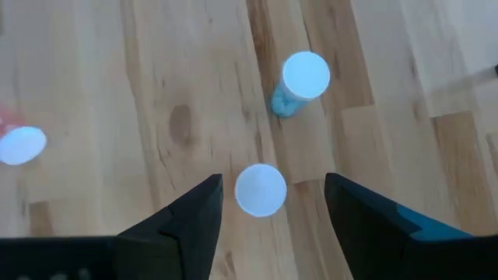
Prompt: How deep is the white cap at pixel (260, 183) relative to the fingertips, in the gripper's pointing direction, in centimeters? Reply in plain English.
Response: Along where the gripper points, the separation between its tips and the white cap at pixel (260, 183) is 1.7 cm.

